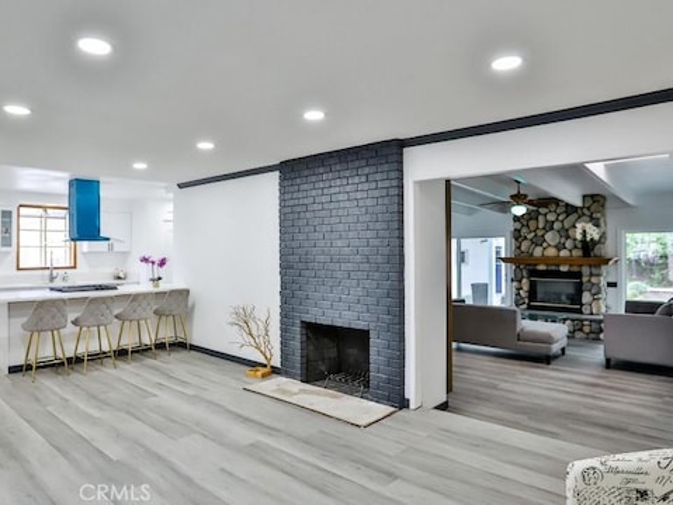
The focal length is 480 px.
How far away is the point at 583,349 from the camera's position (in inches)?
303

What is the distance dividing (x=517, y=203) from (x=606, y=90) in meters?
4.28

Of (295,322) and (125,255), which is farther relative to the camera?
(125,255)

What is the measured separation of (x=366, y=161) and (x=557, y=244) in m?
6.13

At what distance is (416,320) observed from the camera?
14.3ft

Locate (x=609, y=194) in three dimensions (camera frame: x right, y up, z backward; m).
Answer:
(4.79, 1.02, -8.92)

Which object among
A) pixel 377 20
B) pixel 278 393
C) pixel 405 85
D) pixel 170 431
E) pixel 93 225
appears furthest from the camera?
pixel 93 225

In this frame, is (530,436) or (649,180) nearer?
(530,436)

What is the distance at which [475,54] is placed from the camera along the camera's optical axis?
2.44 m

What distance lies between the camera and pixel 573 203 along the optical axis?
8547 millimetres

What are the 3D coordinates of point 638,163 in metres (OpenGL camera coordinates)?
(3.58, 1.05, -6.04)

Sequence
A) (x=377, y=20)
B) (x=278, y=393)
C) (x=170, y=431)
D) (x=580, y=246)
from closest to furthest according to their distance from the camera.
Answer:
(x=377, y=20), (x=170, y=431), (x=278, y=393), (x=580, y=246)

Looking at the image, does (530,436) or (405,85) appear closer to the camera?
(405,85)

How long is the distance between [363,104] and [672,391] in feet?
15.2

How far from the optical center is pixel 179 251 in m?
7.02

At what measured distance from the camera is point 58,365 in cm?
576

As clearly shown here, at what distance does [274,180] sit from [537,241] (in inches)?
239

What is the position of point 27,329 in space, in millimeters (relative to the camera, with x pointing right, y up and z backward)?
(-3421, -855, -5129)

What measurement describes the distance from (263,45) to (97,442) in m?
3.04

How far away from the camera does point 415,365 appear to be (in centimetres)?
434

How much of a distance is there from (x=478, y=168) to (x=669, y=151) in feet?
4.01

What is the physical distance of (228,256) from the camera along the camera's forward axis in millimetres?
6153

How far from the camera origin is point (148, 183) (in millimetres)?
6779
